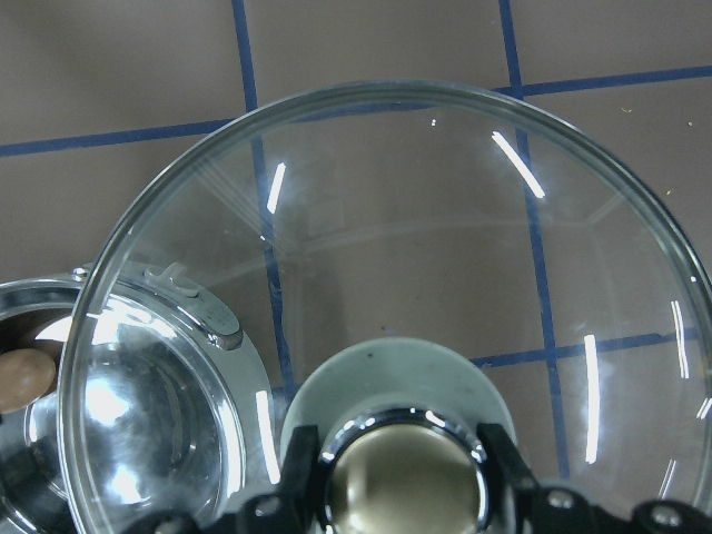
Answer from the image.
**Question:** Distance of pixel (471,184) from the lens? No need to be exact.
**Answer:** 46 centimeters

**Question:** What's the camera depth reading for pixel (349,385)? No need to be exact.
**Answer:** 16 centimeters

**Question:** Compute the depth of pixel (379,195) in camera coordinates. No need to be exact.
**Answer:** 45 centimeters

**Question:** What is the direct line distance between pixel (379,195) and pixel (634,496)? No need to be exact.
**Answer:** 35 centimeters

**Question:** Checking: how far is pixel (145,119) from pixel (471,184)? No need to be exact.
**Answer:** 29 centimeters

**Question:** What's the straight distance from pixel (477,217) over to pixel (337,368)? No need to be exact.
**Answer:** 33 centimeters

